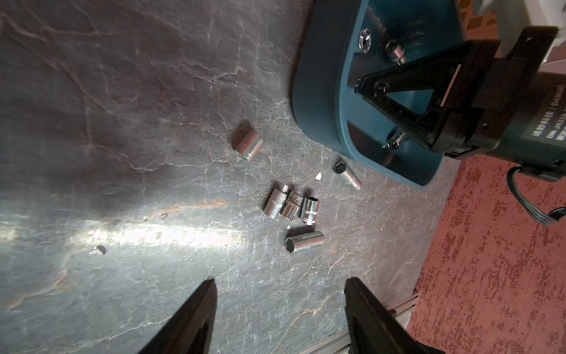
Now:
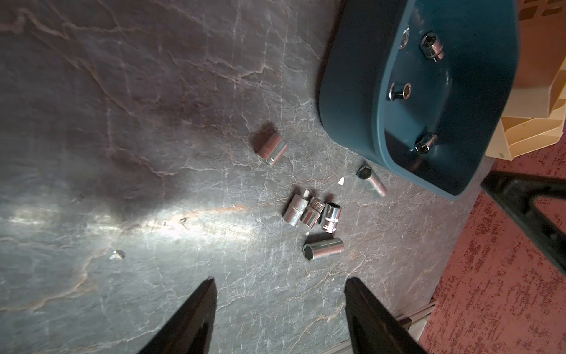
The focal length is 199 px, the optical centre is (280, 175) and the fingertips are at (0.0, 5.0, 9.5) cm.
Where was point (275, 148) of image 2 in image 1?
[252, 144]
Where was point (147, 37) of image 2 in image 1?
[124, 41]
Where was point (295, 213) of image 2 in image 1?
[275, 206]
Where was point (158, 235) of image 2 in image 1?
[139, 230]
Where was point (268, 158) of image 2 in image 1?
[245, 154]
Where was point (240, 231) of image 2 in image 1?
[222, 226]
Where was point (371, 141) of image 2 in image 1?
[339, 138]
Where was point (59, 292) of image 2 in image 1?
[37, 290]
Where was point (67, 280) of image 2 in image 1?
[46, 277]
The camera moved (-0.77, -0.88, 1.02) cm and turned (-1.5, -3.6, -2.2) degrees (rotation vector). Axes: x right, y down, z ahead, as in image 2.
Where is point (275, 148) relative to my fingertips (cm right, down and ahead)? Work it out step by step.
In image 1: (252, 144)
Lens distortion: small
With the camera's turn undone = (252, 144) rotated by (1.5, 3.6, 2.2) degrees = (266, 138)
Parallax in y = 138 - 148 = -10 px
Pixels from centre = 138 - 175 = -37 px
Depth = (focal length × move down - pixels from centre × move ahead) / parallax = (199 × (-0.88) - (-37) × 1.02) / (-10) = (-175.12 - (-37.74)) / (-10) = -137.38 / (-10) = 13.7 cm
Right of the camera ≈ -0.3 cm
Down from the camera ≈ -1.7 cm
From the fingertips = (right, down, depth) - fingertips = (-0.3, -1.7, 13.7) - (0.0, 5.0, 9.5) = (-0.3, -6.7, 4.2) cm
Would closing now pinch that exact spot? no
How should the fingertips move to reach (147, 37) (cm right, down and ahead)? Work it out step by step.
In image 1: (124, 41)
Lens distortion: small
With the camera's turn undone = (124, 41) rotated by (1.5, 3.6, 2.2) degrees = (146, 34)
Parallax in y = 34 - 37 = -3 px, too small to triangulate
Depth by eye ≈ 9.9 cm
Right of the camera ≈ -6.6 cm
Down from the camera ≈ -6.4 cm
From the fingertips = (right, down, depth) - fingertips = (-6.6, -6.4, 9.9) - (0.0, 5.0, 9.5) = (-6.6, -11.4, 0.4) cm
Would closing now pinch that exact spot? no
